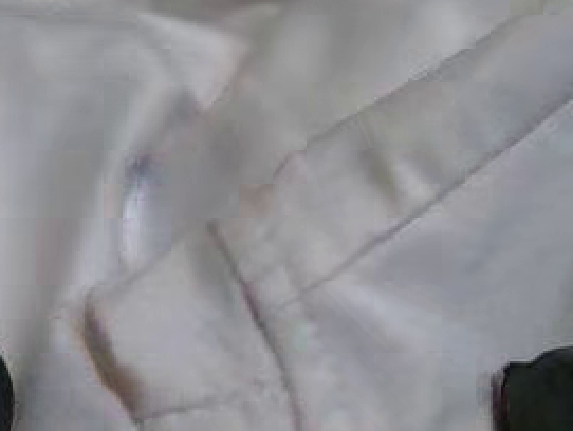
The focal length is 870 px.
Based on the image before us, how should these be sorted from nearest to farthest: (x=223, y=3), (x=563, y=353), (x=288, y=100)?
(x=563, y=353)
(x=288, y=100)
(x=223, y=3)

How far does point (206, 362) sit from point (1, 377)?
0.024m

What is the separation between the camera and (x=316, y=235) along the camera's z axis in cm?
10.3

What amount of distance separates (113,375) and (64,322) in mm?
13

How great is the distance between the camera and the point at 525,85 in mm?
112

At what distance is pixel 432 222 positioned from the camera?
10.7 cm

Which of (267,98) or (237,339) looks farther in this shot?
(267,98)

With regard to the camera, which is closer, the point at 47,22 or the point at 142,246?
the point at 142,246

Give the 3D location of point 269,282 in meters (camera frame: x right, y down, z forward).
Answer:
(-0.002, 0.008, 0.100)

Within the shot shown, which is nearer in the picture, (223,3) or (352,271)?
(352,271)

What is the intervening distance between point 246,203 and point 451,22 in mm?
57

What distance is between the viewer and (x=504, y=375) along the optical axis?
0.336 ft

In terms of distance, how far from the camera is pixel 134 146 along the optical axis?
5.29 inches

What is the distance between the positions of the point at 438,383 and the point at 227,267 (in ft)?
0.093

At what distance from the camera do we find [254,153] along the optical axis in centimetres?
13.3

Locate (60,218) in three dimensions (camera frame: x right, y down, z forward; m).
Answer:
(-0.033, 0.000, 0.123)

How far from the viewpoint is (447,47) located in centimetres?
14.0

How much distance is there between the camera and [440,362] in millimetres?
103

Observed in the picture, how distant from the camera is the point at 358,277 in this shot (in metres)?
0.102

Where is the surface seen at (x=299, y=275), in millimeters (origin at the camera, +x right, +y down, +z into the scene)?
(1, 7, 101)

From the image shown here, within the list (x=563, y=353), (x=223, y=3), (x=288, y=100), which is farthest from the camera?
(x=223, y=3)

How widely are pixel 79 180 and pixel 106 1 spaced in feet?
0.578
